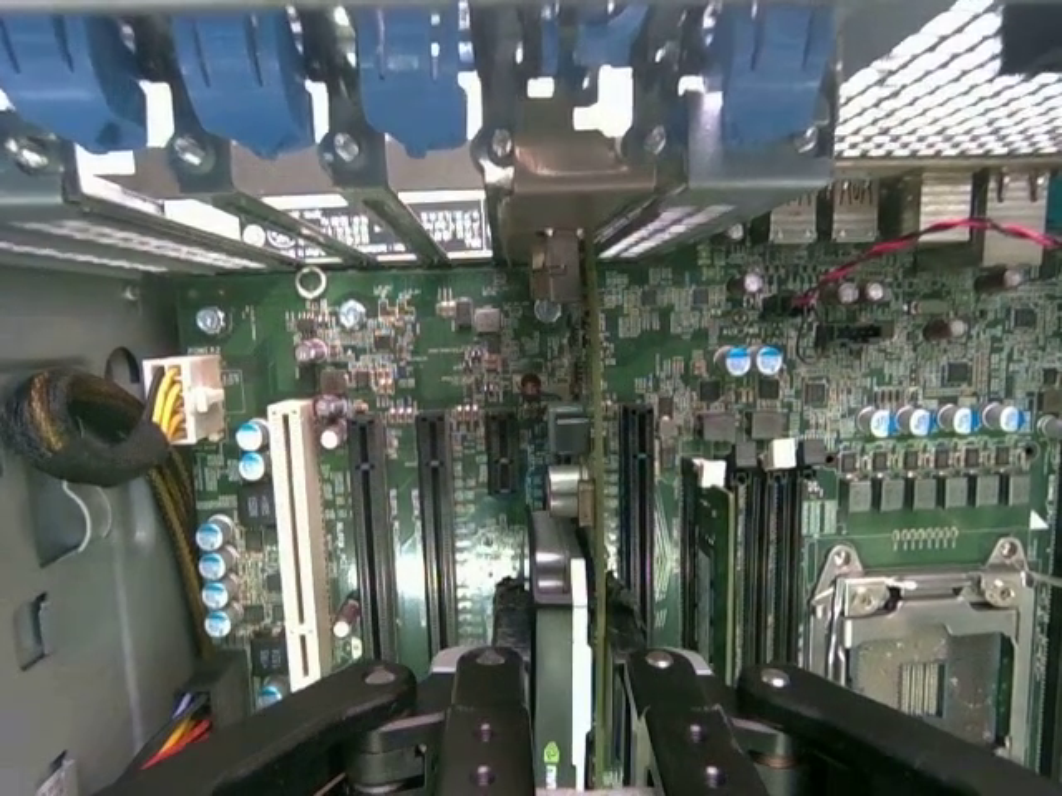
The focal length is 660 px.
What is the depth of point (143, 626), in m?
0.18
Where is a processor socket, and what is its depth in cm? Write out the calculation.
Location: (935, 642)
Edges: (807, 642), (1033, 650)
Size in pixels = √((1033 − 807)² + (650 − 642)²) = 226 px
Real size ≈ 7.7 cm
Distance = focal length × real size / size in pixels = 660 × 7.7 / 226 = 22.5 cm
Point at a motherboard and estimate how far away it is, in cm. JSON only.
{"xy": [832, 473], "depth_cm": 20.6}
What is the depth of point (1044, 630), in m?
0.22
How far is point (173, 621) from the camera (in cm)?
19.4
